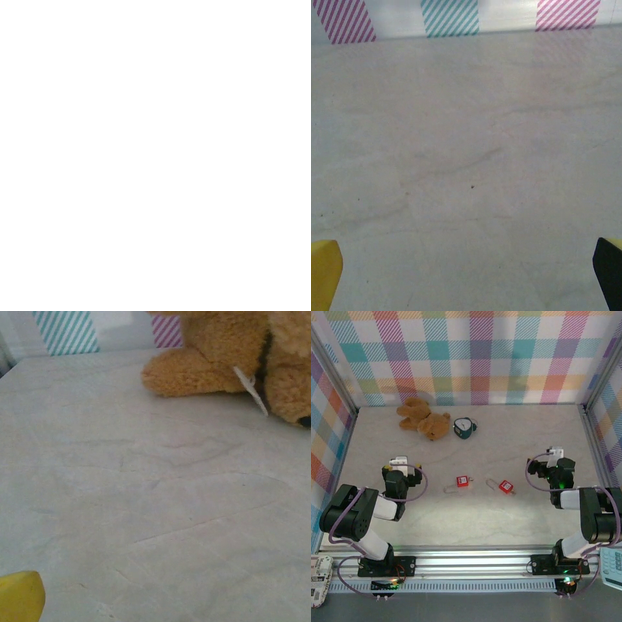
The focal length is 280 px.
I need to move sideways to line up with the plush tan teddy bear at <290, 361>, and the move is 86 mm to the right.
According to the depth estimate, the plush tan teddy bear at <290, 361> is 217 mm from the camera.
